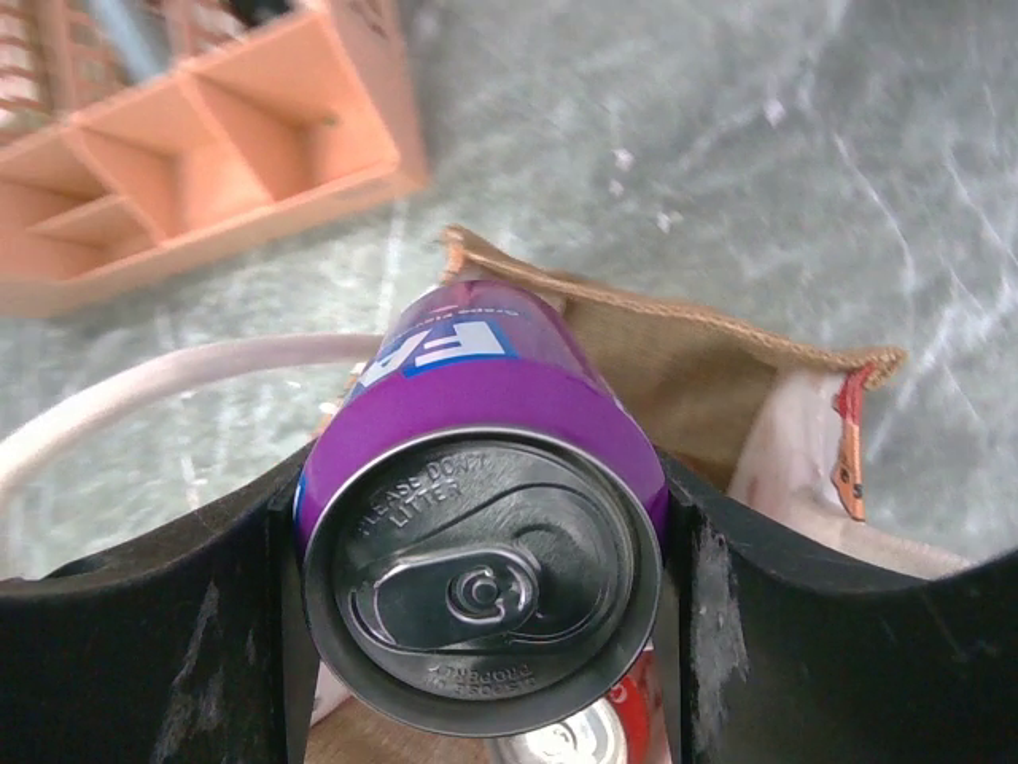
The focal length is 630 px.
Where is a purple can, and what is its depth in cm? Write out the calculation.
Location: (482, 502)
Opposite edges: (315, 638), (626, 413)
Size in the image = √((626 − 315)² + (638 − 413)²) = 384 px
Actual size ≈ 6.0 cm
Distance = focal length × actual size / size in the image = 630 × 6.0 / 384 = 9.8 cm
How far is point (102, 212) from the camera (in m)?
0.37
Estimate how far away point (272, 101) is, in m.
0.35
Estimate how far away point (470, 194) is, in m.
0.36
